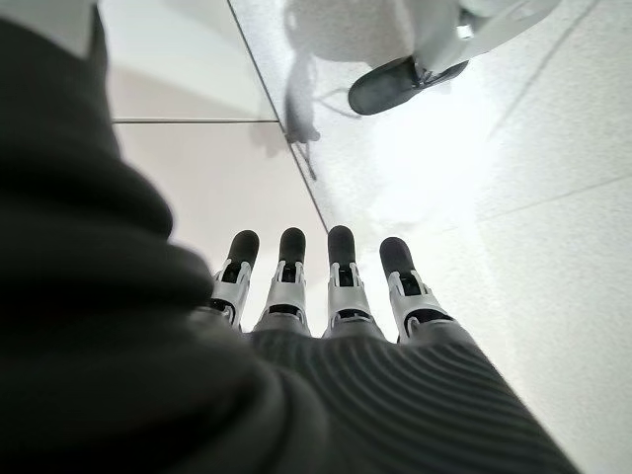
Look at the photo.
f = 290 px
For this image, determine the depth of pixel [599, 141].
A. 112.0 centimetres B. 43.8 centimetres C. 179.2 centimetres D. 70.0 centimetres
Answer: B
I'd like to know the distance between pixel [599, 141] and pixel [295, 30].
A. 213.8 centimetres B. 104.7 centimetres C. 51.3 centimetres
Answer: C
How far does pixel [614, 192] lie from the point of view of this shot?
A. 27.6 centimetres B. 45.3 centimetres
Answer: B
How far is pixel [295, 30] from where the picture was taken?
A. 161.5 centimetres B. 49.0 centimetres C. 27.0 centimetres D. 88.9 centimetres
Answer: B
